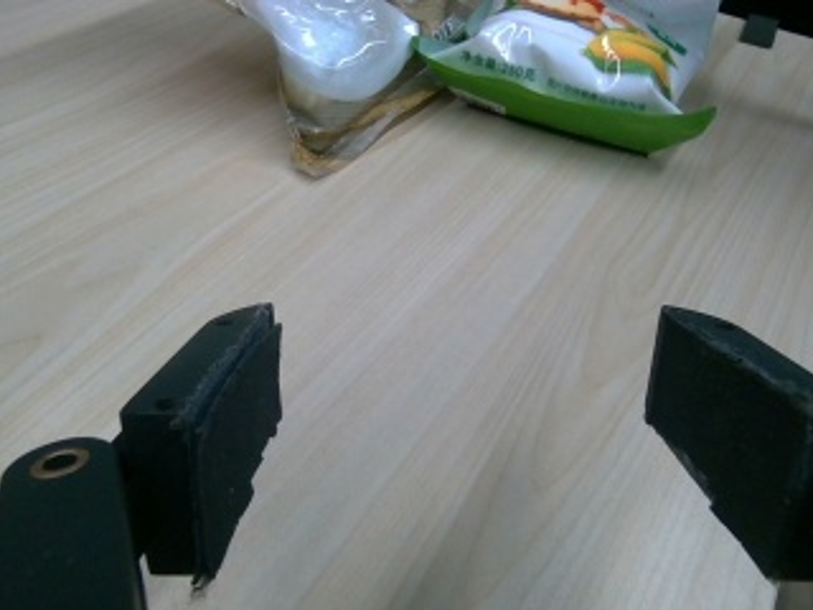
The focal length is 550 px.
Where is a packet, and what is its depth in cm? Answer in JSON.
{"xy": [580, 67], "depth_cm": 24.9}
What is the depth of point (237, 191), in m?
0.247
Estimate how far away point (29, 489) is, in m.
0.061
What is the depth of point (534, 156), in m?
0.273
